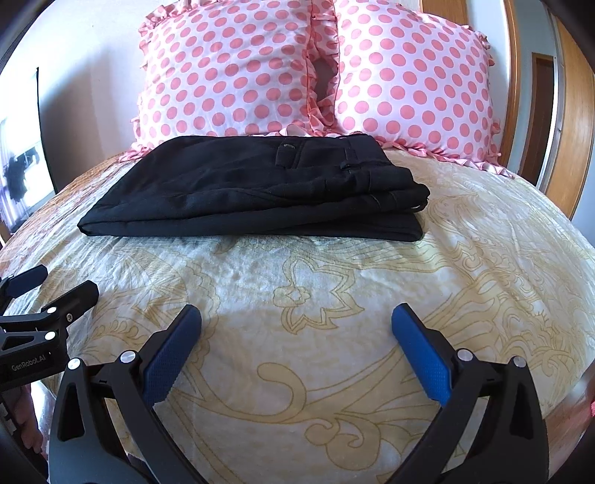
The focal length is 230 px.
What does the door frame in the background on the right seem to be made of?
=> It seems to be made of wood.
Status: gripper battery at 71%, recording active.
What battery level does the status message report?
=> 71%
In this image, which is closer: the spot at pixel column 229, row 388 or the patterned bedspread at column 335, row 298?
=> The spot at pixel column 229, row 388
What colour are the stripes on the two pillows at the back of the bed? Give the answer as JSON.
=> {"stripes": false, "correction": "The pillows have polka dots, not stripes", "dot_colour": "darker pink"}
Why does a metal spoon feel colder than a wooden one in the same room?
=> Metal conducts heat away from your hand faster than wood does.
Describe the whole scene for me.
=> A bed with a shiny cream and gold patterned cover has a folded black garment lying on it, with two frilled pink polka-dot pillows behind. Dark gripper jaws with blue pads reach in from the bottom, and part of another gripper and a hand show at the left. A screen stands on the left, and a doorway is visible on the right.
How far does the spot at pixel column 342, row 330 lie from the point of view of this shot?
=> Approximately 11.1 centimetres
